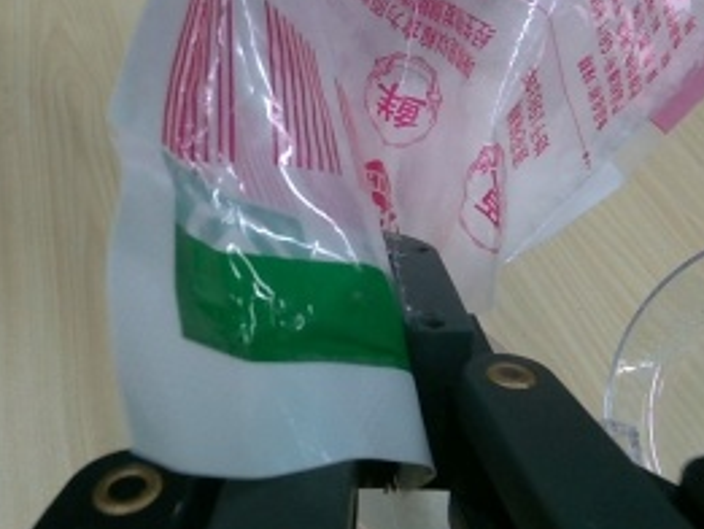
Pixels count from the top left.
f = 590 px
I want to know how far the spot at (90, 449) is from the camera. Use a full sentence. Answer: The camera sees the spot at (90, 449) at a depth of 8.8 inches.
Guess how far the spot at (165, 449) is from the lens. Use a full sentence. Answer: From the lens, the spot at (165, 449) is about 2.4 inches away.
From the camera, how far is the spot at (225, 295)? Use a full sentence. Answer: The image puts the spot at (225, 295) at a depth of 2.8 inches.
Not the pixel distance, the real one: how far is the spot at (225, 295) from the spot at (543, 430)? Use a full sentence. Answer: The distance separating the spot at (225, 295) and the spot at (543, 430) is roughly 1.6 inches.
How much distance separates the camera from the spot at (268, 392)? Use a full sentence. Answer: From where the picture was taken, the spot at (268, 392) is about 2.6 inches away.
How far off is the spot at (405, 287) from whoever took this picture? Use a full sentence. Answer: Relative to the camera, the spot at (405, 287) sits at a depth of 3.7 inches.
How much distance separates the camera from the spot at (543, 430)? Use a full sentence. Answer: The spot at (543, 430) is at a depth of 2.6 inches.
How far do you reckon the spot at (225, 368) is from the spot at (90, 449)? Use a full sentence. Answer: The segment joining the spot at (225, 368) and the spot at (90, 449) has a length of 7.4 inches.
